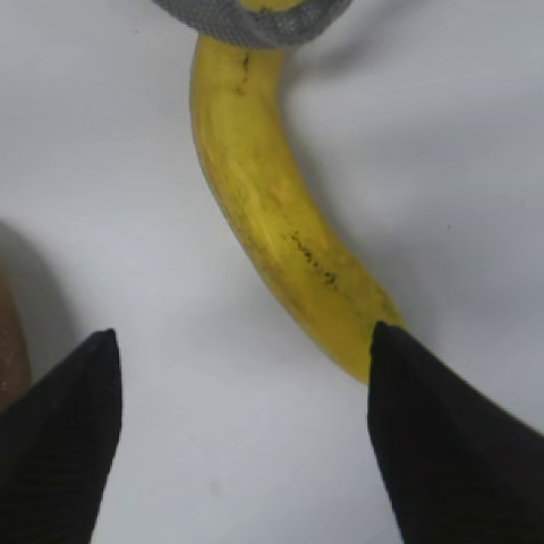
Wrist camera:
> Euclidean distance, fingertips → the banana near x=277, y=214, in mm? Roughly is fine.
100 mm
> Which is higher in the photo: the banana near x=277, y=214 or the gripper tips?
the banana near x=277, y=214
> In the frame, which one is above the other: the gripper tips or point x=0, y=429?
the gripper tips
